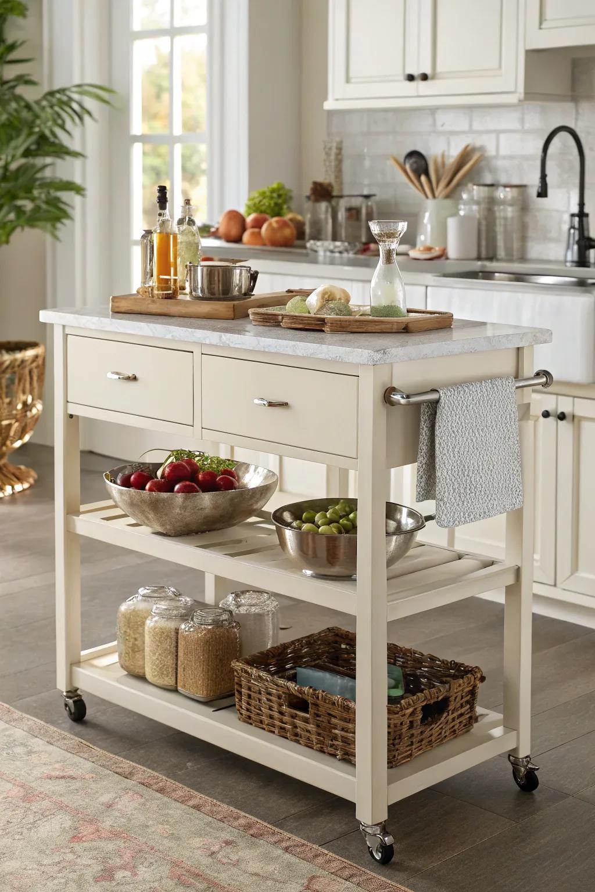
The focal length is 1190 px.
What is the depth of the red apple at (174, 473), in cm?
272.1
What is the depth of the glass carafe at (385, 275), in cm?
234.6
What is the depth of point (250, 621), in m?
2.775
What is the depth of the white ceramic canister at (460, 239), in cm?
429.7
